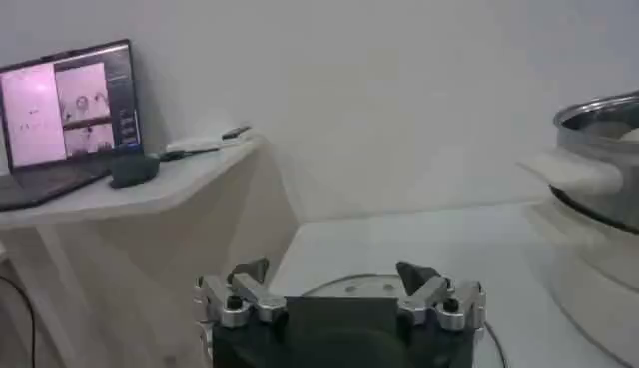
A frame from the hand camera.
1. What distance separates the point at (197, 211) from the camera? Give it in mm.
approx. 806 mm
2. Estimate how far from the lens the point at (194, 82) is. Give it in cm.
approx. 70.6 cm
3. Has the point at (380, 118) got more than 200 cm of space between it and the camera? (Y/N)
N
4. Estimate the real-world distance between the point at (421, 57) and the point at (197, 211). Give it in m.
approx. 0.607 m
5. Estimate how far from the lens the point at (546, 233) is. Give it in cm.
approx. 32.2 cm
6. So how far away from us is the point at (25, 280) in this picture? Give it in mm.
approx. 768 mm
